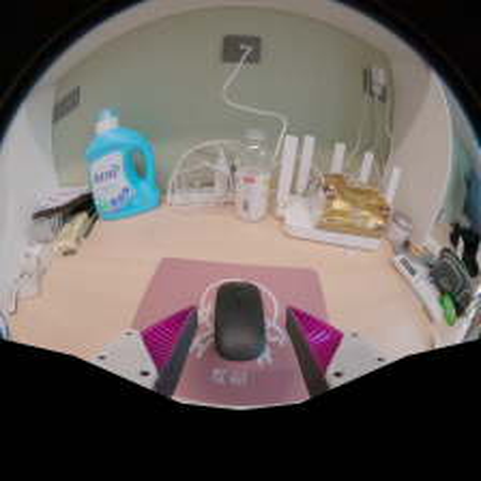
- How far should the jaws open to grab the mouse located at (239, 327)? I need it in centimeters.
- around 5.4 centimeters
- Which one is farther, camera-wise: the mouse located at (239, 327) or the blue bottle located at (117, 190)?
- the blue bottle
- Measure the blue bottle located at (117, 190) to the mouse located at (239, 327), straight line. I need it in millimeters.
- around 387 millimeters
